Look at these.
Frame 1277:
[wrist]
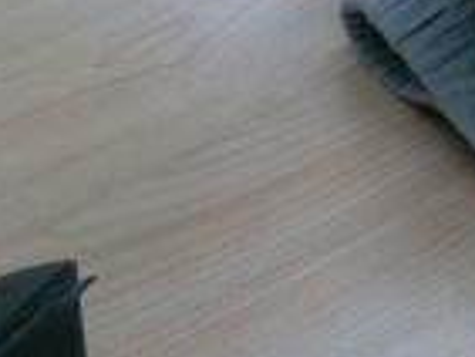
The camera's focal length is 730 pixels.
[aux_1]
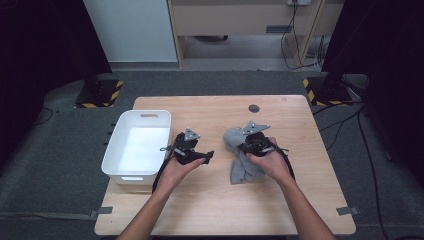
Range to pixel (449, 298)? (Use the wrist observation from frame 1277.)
approx. 181 mm
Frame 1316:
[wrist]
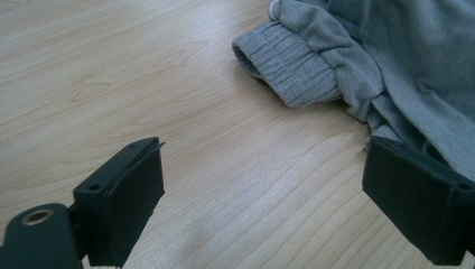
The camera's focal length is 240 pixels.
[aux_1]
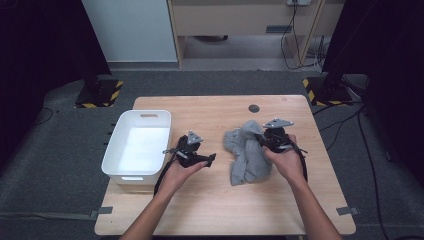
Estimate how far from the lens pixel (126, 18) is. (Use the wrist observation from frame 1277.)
approx. 249 mm
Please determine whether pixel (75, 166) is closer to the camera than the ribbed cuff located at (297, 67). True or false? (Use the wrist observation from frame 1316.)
true
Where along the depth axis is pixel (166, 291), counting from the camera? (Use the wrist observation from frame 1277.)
approx. 185 mm
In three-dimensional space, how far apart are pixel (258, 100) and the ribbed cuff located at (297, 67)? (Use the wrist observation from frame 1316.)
approx. 40 mm
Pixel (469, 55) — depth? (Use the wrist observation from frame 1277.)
approx. 198 mm
